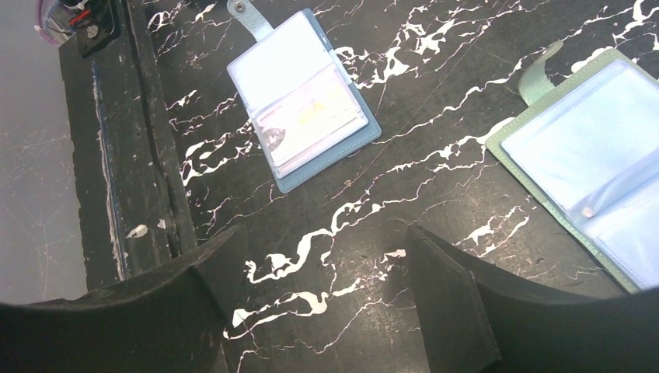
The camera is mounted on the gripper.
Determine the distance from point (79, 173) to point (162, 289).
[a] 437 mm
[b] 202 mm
a
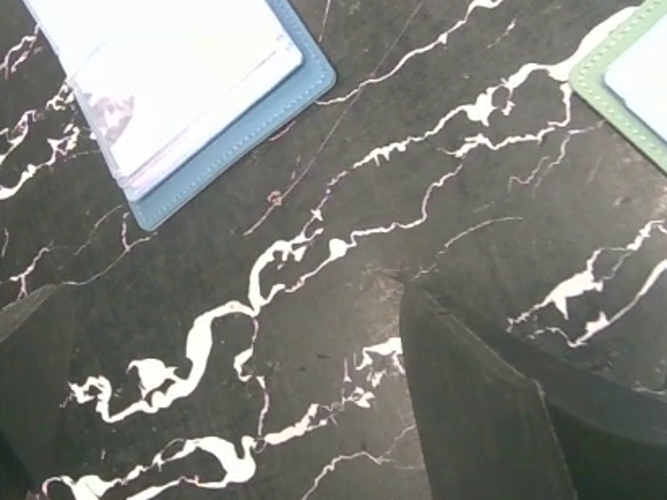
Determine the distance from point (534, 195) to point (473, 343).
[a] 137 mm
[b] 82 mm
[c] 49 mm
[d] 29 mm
a
